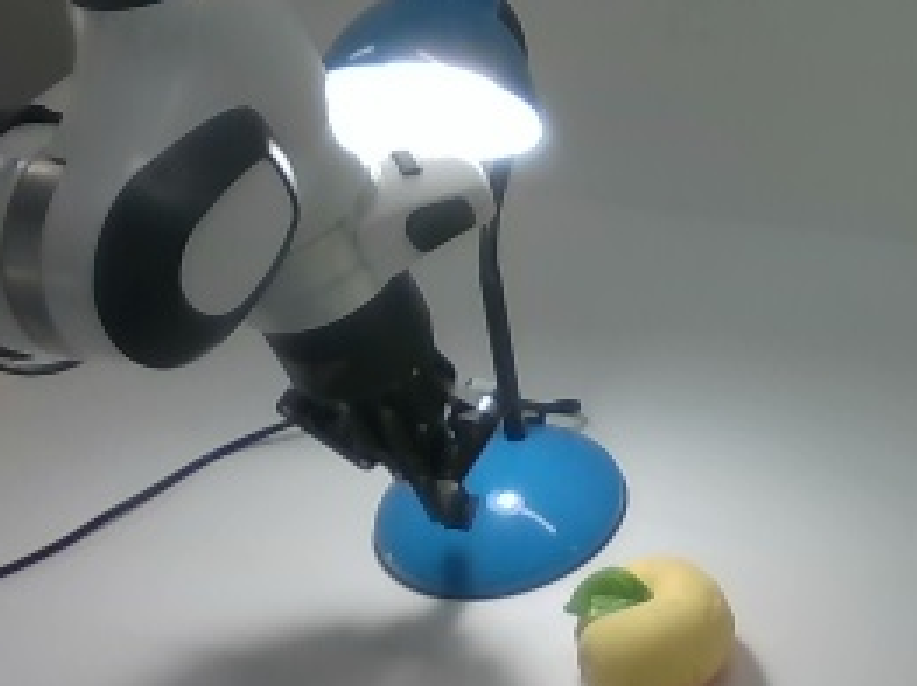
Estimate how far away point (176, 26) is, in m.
0.841
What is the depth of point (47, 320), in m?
0.834
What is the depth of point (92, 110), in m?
0.836
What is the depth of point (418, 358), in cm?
100.4
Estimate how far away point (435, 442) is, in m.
1.079
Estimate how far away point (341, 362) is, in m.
0.979
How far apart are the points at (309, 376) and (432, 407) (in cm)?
6.5
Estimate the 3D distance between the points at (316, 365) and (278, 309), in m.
0.045
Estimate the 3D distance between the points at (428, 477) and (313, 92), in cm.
24.5
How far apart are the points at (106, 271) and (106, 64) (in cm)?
8.6
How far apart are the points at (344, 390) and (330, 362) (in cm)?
1.9
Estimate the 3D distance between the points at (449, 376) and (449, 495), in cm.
8.7
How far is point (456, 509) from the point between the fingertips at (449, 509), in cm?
1.8
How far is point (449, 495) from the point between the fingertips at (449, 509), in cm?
2.7
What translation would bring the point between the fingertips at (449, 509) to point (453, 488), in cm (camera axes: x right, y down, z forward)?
0.5, -1.3, -2.6
